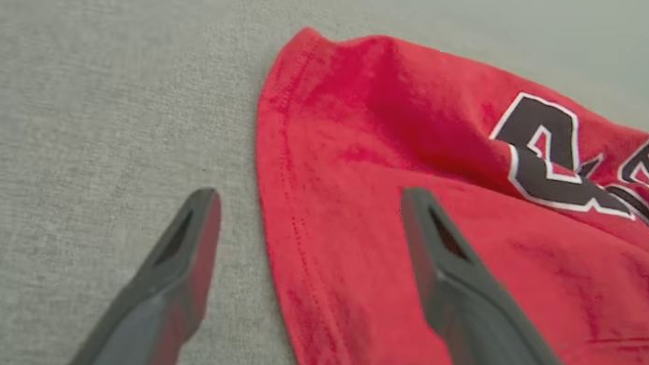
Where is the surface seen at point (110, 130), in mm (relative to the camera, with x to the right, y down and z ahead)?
(-87, -21, 183)

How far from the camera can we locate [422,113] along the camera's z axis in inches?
9.25

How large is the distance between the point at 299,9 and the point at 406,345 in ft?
0.80

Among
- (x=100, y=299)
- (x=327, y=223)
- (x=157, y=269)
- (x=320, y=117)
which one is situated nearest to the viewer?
(x=157, y=269)

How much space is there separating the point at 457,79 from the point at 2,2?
0.742ft

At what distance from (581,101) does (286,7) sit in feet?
1.03

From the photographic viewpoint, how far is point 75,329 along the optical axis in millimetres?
136

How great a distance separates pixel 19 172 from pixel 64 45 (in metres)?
0.08

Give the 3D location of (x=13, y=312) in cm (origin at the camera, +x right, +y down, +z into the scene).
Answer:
(-9.2, 3.8, 13.2)

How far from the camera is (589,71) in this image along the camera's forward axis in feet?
3.18

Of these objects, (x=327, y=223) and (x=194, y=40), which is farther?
(x=194, y=40)

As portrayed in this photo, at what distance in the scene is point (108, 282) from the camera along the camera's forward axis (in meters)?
0.15

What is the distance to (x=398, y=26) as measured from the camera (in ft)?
1.24

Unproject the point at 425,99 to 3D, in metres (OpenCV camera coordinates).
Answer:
(0.053, -0.043, 0.234)

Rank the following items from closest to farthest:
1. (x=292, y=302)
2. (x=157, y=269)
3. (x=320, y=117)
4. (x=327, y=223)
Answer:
(x=157, y=269) → (x=292, y=302) → (x=327, y=223) → (x=320, y=117)

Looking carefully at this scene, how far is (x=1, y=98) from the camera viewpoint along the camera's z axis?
0.562 ft

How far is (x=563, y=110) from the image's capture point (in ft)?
0.81

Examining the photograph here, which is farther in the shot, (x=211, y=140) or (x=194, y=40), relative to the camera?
(x=194, y=40)

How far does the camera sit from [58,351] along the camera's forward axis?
5.17 inches

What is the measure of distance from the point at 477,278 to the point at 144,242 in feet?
0.40

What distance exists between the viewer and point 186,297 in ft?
0.27

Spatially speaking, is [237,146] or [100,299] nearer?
[100,299]

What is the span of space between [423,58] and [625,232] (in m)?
0.13
